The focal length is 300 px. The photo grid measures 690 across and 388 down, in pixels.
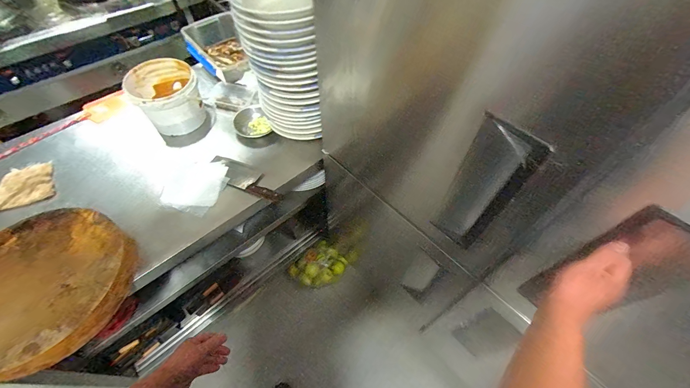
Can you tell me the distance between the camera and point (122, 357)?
106.4 cm

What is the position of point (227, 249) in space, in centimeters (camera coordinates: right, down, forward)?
(-45.3, 21.5, 115.7)

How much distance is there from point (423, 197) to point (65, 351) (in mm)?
1479

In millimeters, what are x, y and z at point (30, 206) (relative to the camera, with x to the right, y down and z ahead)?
(-995, 39, 950)

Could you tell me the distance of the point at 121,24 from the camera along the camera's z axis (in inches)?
60.45

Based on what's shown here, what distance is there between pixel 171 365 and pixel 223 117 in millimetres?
846

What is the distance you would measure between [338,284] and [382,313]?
0.872 ft

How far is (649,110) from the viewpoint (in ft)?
2.47

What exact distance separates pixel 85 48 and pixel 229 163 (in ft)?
4.27

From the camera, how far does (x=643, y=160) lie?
31.22 inches

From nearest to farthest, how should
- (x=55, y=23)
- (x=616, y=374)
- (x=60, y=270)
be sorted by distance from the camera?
(x=60, y=270), (x=616, y=374), (x=55, y=23)

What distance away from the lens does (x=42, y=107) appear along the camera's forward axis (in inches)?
61.93

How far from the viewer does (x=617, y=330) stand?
1.04 meters

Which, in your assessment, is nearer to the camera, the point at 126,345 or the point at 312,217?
the point at 126,345

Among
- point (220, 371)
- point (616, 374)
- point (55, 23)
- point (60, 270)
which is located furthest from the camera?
point (55, 23)

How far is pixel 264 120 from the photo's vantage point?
1115 mm

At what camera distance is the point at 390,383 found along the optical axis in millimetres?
1365

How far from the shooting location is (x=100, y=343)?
38.35 inches

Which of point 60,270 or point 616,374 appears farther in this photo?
point 616,374

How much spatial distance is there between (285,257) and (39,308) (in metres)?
0.88

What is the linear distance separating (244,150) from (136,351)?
0.83 metres

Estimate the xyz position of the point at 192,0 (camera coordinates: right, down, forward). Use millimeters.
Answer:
(-813, -1031, 1595)
